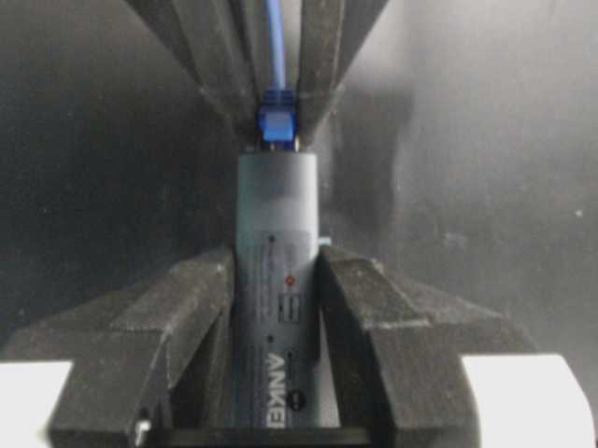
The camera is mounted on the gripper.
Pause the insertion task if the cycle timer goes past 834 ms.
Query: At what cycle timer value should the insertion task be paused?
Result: It should be paused once the timer goes past 834 ms.
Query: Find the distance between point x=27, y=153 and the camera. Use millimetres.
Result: Roughly 168 millimeters.
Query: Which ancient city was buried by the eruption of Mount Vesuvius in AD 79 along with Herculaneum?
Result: Pompeii was buried by that eruption along with Herculaneum.
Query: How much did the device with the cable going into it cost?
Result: Can't tell from the photo.
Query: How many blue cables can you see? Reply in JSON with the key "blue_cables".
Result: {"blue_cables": 1}
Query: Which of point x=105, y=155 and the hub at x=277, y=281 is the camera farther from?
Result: Point x=105, y=155.
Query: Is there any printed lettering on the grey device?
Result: Yes, there is.
